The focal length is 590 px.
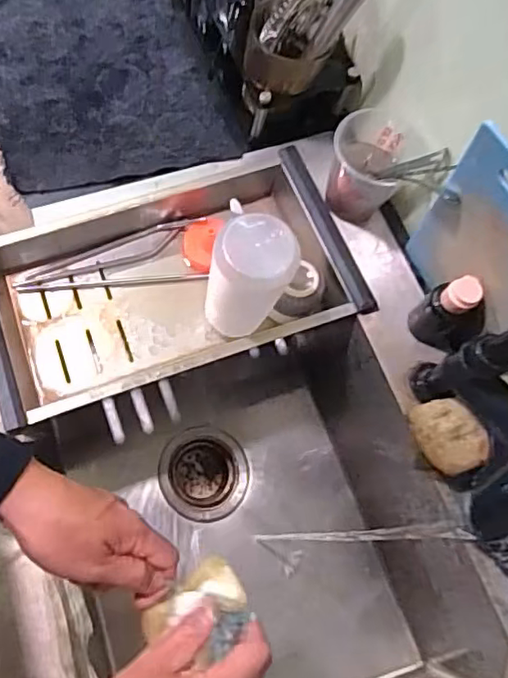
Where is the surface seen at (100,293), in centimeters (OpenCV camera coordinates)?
(-17.0, -5.2, 62.9)

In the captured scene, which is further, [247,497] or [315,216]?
[247,497]

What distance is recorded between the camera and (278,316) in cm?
63.0

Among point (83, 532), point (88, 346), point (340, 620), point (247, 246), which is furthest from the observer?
point (340, 620)

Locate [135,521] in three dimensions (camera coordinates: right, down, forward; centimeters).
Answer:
(-8.8, 13.0, 43.4)

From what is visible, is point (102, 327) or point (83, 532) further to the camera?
point (102, 327)

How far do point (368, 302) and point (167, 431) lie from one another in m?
0.332

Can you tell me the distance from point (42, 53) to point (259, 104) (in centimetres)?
28.1

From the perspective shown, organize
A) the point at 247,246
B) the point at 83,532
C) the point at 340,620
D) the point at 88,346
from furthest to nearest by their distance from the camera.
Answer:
the point at 340,620 > the point at 88,346 > the point at 247,246 > the point at 83,532

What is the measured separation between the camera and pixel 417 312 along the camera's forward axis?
605mm

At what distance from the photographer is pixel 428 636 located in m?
0.720

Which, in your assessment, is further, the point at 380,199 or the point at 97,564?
the point at 380,199

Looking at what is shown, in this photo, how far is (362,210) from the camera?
632mm

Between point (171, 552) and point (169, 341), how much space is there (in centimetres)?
23.4

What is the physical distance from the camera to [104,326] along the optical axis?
2.035 feet

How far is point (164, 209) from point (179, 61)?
0.192 meters

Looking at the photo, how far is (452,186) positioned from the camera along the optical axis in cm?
50.2

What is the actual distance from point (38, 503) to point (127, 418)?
379 mm

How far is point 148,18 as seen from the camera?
700mm

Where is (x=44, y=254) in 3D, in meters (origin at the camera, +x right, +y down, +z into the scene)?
(-0.231, -0.094, 0.619)

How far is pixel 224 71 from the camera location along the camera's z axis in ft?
2.215

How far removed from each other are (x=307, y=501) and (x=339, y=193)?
37.6 centimetres

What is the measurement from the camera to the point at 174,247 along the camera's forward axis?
66.1 cm
